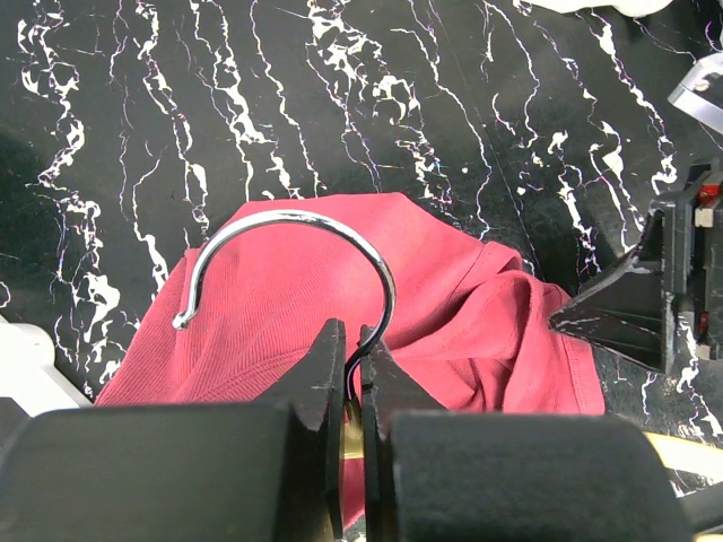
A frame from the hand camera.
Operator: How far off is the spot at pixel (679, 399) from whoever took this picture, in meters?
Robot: 0.329 m from the camera.
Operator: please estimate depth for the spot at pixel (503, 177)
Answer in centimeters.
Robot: I'd say 36.2 cm.
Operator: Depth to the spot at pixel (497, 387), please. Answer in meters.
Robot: Around 0.318 m.
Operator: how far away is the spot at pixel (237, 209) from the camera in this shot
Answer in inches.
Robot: About 14.7 in from the camera.
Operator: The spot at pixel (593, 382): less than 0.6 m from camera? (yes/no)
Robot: Yes
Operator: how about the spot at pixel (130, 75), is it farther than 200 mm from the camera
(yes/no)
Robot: Yes
